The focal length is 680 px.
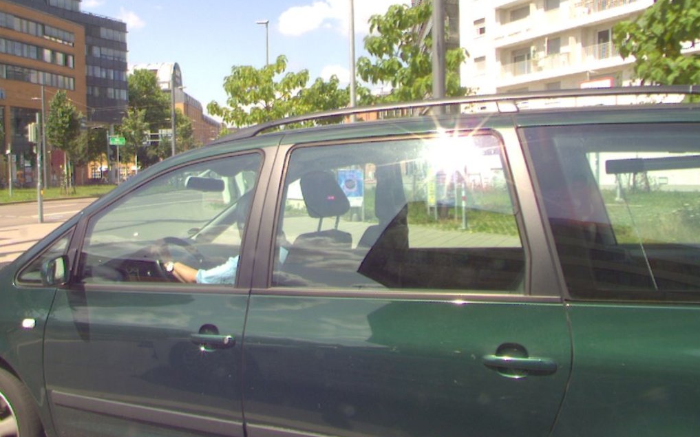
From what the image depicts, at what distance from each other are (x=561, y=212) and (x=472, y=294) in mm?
1795

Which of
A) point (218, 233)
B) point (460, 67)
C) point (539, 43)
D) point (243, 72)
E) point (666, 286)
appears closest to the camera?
point (666, 286)

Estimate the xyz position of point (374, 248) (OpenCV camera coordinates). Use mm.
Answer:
(95, 125, 3042)

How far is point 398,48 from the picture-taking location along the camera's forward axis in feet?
66.6

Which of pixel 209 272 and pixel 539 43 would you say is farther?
pixel 539 43

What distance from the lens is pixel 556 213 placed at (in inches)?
85.8

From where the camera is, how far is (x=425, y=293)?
3.86m

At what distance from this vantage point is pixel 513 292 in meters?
3.62

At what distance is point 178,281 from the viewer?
340cm

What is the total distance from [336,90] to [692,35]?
83.3ft

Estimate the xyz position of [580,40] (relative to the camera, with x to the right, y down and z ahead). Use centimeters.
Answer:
(1414, -1073, 4511)

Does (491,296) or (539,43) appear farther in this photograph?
(539,43)

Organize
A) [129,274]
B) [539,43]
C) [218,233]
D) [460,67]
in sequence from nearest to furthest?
[129,274], [218,233], [460,67], [539,43]

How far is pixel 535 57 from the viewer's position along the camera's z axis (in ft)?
157

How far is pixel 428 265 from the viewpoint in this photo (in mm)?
3827

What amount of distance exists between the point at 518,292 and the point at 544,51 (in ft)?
154

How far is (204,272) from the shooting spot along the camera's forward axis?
3.05m

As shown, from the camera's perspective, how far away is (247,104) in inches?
1073

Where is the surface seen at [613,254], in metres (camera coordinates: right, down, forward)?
(0.75, 0.10, 2.12)

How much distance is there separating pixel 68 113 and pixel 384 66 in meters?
25.1

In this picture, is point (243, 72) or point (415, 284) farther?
point (243, 72)

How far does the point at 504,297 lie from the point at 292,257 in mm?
1636

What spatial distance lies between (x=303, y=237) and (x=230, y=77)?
25791mm
